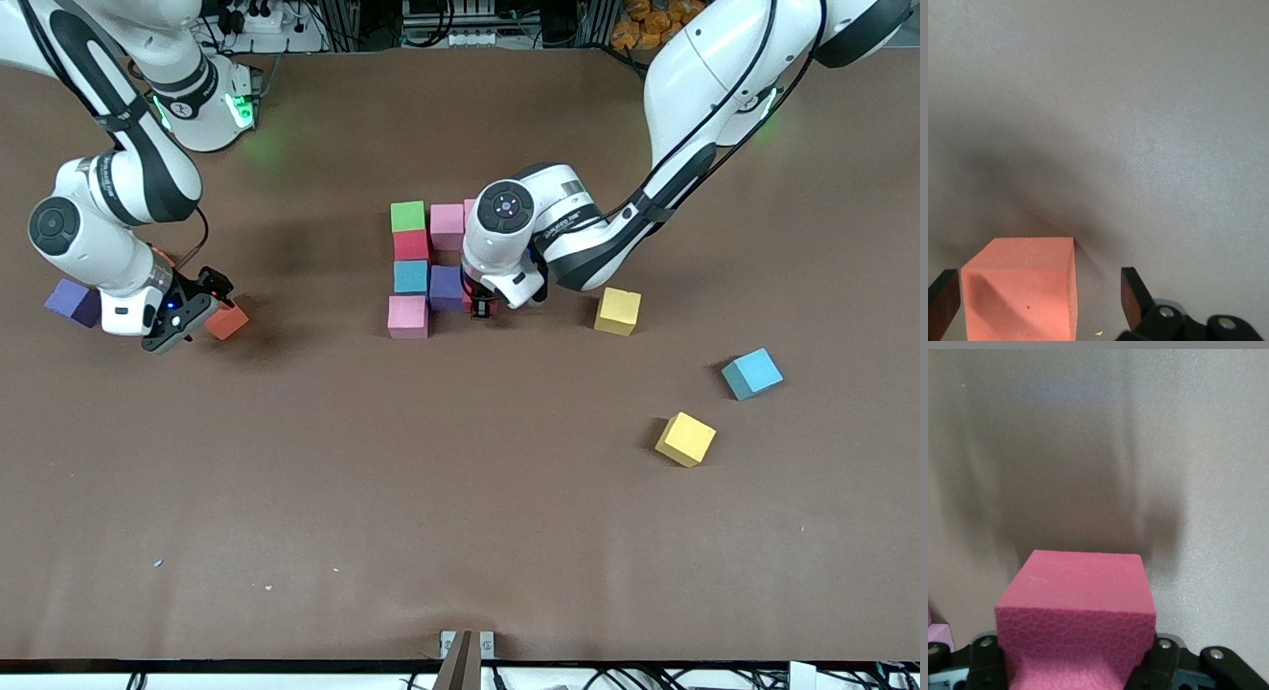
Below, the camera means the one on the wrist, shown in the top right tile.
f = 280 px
[request] Could you estimate how far the orange block at x=1021, y=288 is from the camera in inches? Roughly is fine.
[reply] Looks like 6 in.
